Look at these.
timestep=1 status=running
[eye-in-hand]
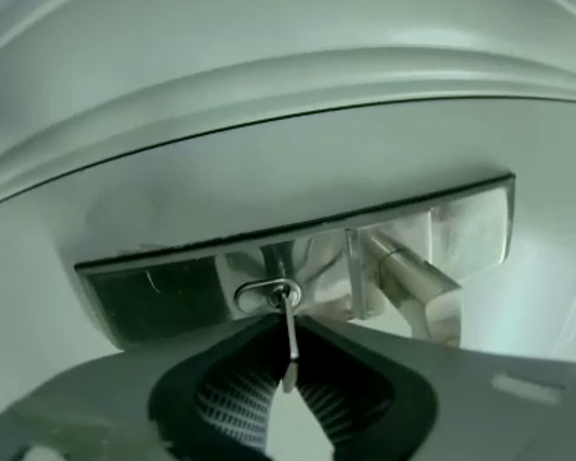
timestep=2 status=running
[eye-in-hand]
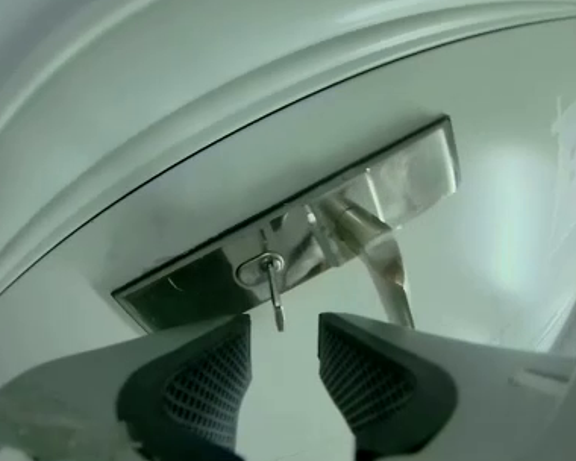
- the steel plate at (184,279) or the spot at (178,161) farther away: the steel plate at (184,279)
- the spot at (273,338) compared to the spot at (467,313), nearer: the spot at (273,338)
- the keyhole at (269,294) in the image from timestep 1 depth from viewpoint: 0.134 m
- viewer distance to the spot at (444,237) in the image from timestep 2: 0.230 m
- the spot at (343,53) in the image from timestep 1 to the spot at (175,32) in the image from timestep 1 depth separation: 0.020 m
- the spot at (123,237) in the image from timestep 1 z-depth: 0.108 m
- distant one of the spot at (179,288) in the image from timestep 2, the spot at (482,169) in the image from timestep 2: the spot at (482,169) in the image from timestep 2
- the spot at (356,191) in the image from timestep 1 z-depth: 0.122 m
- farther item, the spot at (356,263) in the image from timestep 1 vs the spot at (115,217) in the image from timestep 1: the spot at (356,263) in the image from timestep 1
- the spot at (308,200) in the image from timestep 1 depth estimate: 0.119 m
